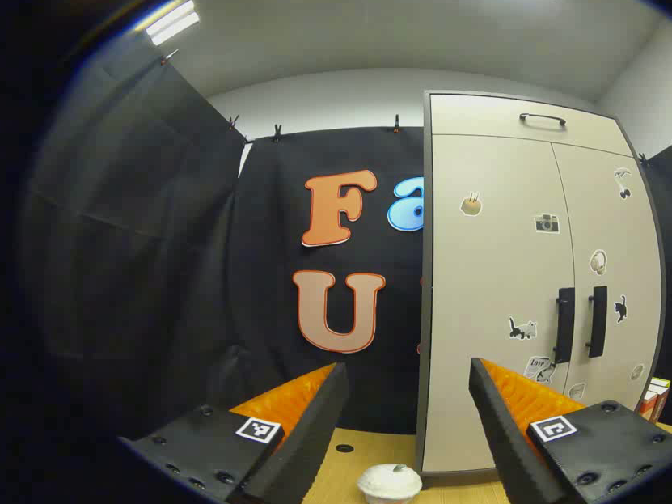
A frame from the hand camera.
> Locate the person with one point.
not found
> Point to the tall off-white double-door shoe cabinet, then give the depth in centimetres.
column 528, row 274, 34.3 cm
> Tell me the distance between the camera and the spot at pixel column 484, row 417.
approximately 8.6 cm
